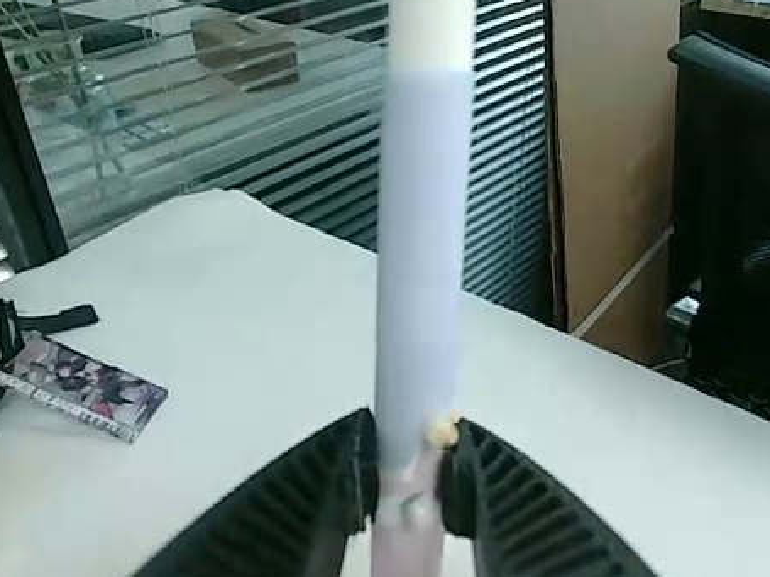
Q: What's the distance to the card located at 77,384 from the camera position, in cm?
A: I'd say 49.7 cm.
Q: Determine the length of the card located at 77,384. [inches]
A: I'd guess 3.7 in.
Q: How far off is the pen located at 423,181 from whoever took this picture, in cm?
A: 11.7 cm or so.
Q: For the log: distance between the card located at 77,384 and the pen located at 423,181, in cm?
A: Looks like 45.1 cm.
